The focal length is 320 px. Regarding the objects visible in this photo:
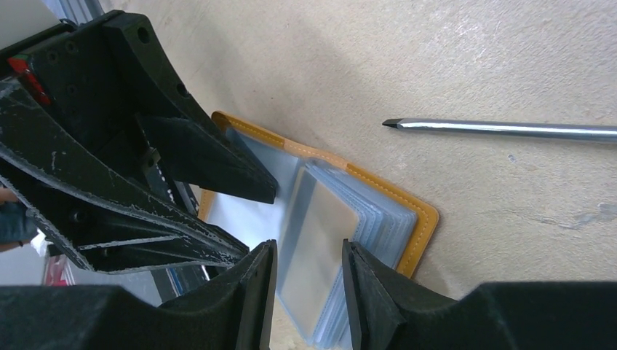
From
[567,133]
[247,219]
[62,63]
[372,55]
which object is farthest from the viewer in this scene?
[247,219]

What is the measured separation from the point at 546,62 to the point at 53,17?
211 millimetres

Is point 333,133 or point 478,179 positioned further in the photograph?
point 333,133

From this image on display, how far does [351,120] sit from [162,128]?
0.108m

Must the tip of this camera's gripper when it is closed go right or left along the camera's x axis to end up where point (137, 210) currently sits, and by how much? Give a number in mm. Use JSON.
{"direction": "left", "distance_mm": 75}

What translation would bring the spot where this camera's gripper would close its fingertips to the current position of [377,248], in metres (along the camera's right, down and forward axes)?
(0.033, 0.008, 0.007)

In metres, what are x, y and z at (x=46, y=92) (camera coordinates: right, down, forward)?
(-0.111, -0.036, 0.129)

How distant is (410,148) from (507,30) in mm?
63

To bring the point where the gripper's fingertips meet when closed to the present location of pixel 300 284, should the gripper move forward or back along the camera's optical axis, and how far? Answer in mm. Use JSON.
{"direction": "forward", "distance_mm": 41}

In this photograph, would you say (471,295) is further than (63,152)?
No

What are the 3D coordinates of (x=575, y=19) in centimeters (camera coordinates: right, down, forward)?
(9.4, -5.8, 11.3)

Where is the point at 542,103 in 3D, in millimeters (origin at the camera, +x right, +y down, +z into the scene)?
(89, -29, 122)

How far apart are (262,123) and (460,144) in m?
0.138

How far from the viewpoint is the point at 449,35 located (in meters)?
0.141

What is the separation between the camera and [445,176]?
0.490 feet

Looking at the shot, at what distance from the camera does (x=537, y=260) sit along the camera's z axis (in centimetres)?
12.9

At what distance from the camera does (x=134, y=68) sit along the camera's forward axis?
0.516ft

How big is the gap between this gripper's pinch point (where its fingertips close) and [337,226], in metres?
0.020

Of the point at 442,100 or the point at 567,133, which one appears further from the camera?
the point at 442,100

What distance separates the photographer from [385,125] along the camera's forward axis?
160 millimetres

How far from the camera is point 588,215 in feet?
0.382

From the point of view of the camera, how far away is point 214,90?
10.45 inches

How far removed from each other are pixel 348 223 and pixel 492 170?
68mm

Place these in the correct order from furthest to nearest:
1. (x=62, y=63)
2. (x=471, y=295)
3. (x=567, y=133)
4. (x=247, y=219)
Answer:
(x=247, y=219) → (x=62, y=63) → (x=567, y=133) → (x=471, y=295)

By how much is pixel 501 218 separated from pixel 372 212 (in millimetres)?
55

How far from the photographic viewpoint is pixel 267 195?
0.646 ft

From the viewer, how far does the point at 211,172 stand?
195 mm
